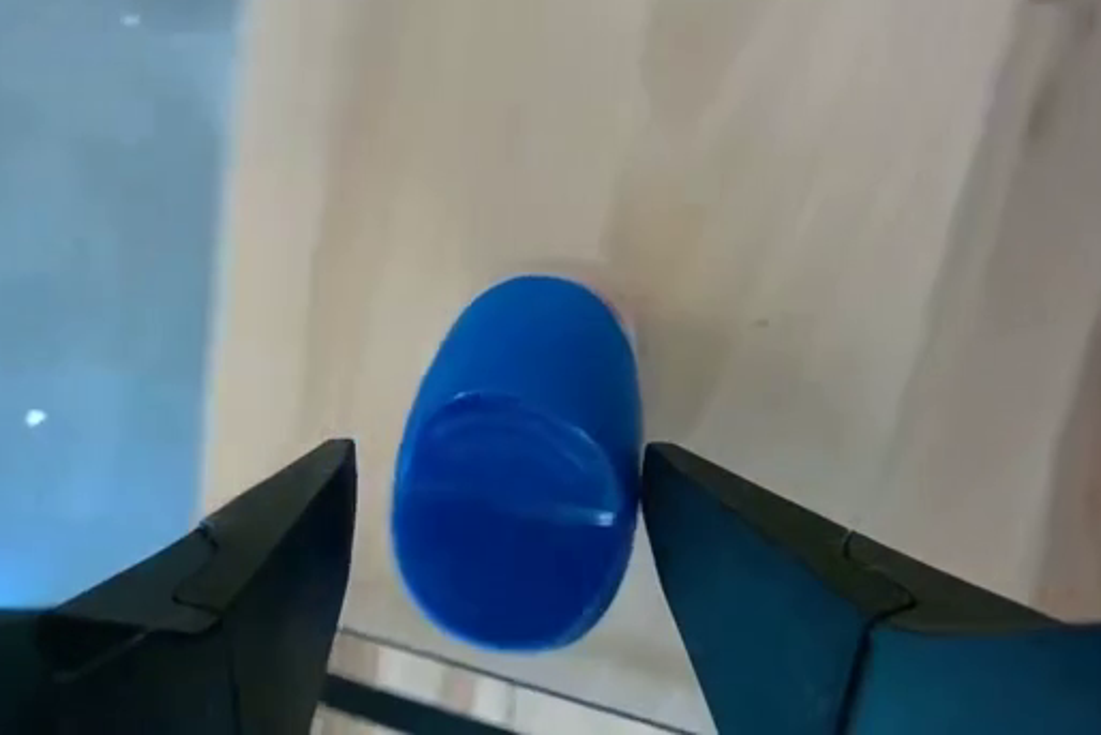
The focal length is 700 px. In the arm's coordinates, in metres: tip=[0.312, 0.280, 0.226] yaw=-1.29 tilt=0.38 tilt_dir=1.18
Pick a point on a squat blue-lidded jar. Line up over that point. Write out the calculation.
Squat blue-lidded jar: pixel (515, 468)
Where the gripper would land: (514, 475)
Gap right in the image ≈ 0.004 m
Gap up in the image ≈ 0.006 m
Image right, in the arm's axes = (cos(yaw), sin(yaw)) = (cos(-1.29), sin(-1.29)) = (0.277, -0.961)
Image up, in the arm's axes = (-sin(yaw), cos(yaw)) = (0.961, 0.277)
Move = gap right × image right + gap up × image up = 0.004 × (0.277, -0.961) + 0.006 × (0.961, 0.277) = (0.007, -0.002) m
Target = tip + move = (0.312, 0.280) + (0.007, -0.002) = (0.319, 0.278) m
Distance to move = √(0.007² + (-0.002)²) = 0.007 m
Already lined up (within 0.02 m)? 0.007 < 0.02, so yes
